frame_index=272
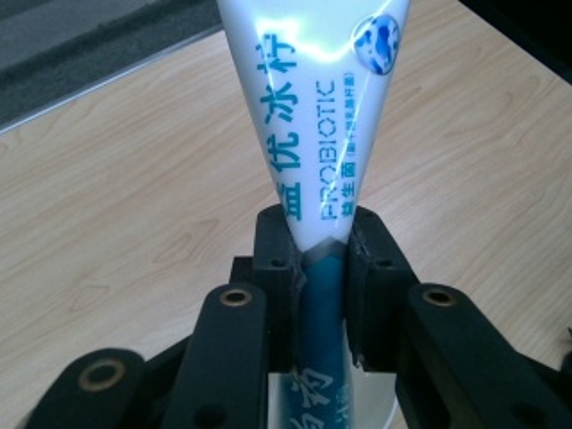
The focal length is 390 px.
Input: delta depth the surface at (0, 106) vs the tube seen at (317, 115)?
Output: 104.5 centimetres
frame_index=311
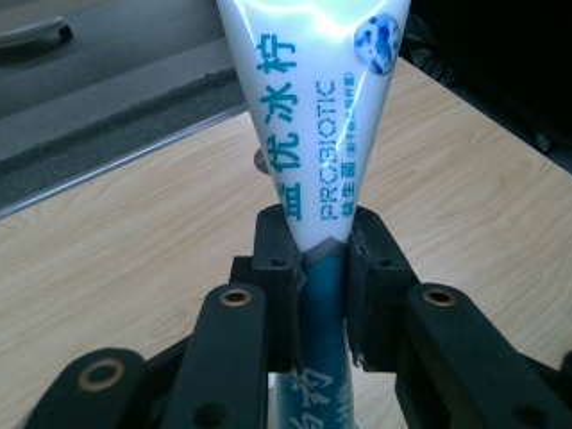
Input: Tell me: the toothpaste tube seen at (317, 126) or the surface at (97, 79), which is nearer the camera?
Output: The toothpaste tube seen at (317, 126)
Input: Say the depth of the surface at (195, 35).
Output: 163.6 centimetres
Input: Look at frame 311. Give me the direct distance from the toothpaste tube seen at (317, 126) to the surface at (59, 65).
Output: 178.8 centimetres
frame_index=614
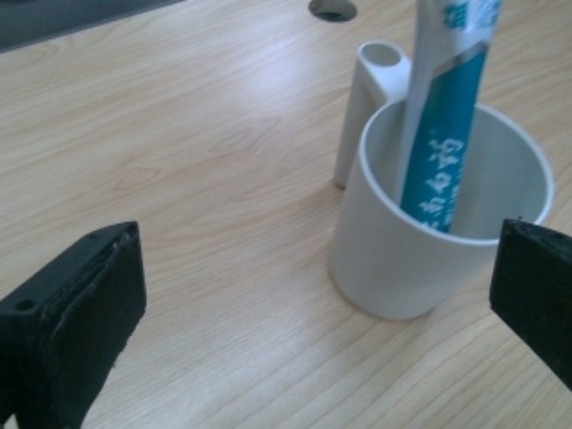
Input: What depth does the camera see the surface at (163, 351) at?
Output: 20.1 centimetres
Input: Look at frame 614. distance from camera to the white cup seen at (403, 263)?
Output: 16.0 centimetres
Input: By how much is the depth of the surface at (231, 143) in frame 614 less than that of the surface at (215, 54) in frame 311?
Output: 128.0 centimetres
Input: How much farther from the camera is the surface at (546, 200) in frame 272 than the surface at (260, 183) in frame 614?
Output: 8.5 centimetres
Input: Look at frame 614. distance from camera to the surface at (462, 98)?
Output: 13.9 centimetres
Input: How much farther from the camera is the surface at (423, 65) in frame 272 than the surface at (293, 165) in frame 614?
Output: 13.7 centimetres
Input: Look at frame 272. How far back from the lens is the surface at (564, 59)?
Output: 106.0 centimetres
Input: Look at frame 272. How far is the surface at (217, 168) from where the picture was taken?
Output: 34.4 centimetres
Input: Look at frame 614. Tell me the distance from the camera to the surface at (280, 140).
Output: 28.6 centimetres
